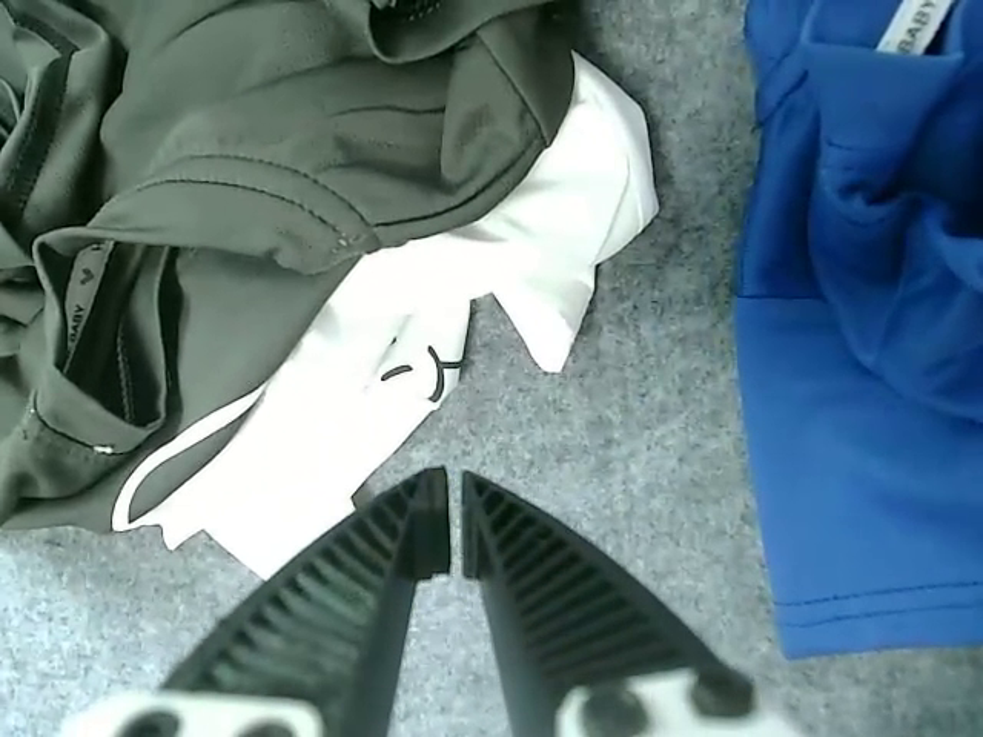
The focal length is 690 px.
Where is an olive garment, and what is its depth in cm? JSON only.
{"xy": [209, 154], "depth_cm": 17.4}
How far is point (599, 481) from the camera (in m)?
0.215
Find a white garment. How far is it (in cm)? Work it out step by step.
Position in the image: (357, 387)
Edges: (218, 541), (649, 138)
Span in pixels = √((649 - 218)² + (541 - 138)²) = 590 px
Physical span ≈ 18.1 cm
Depth = focal length × physical span / span in pixels = 690 × 18.1 / 590 = 21.2 cm
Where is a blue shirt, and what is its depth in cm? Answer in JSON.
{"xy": [857, 313], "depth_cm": 17.3}
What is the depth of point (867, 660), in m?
0.201
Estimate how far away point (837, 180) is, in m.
0.151
